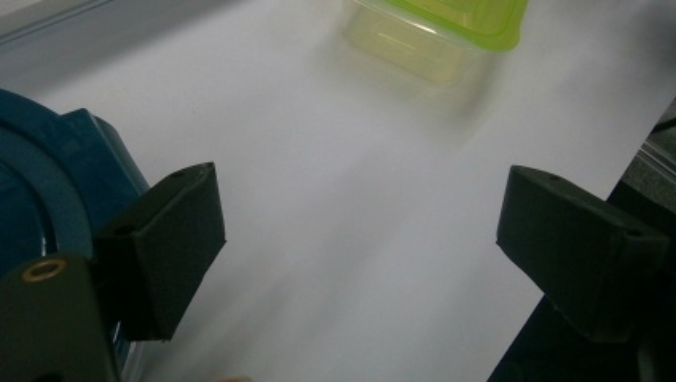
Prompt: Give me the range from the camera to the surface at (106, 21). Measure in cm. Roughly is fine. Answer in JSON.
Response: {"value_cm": 21}

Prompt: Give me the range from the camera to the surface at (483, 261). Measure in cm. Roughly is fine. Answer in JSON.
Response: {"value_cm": 18}

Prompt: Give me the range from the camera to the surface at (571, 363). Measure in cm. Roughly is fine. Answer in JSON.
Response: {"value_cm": 16}

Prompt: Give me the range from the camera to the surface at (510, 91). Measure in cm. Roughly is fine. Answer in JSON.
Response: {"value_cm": 23}

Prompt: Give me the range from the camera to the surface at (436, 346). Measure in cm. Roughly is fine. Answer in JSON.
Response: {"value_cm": 16}

